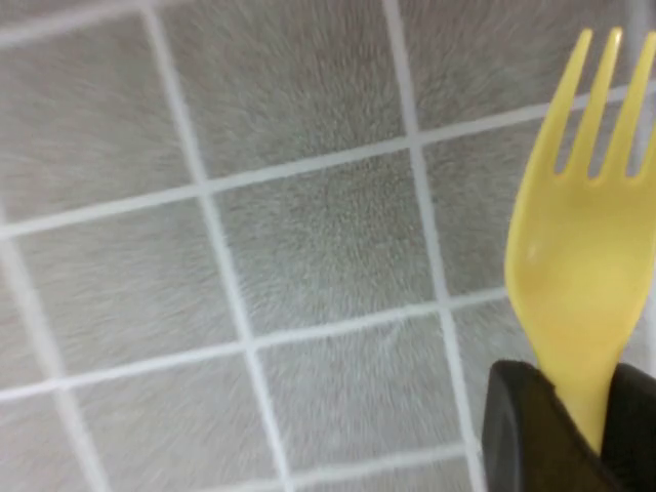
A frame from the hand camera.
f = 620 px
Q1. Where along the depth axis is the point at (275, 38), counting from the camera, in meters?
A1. 0.16m from the camera.

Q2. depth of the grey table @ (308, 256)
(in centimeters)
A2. 17cm or so.

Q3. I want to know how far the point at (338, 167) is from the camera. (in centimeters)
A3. Estimated at 16cm.

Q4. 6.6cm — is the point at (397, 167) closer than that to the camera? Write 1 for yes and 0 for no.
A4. 0

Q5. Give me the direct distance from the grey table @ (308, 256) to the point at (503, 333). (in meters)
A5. 0.06m or so.

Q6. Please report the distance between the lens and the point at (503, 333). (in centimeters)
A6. The camera is 17cm from the point at (503, 333).

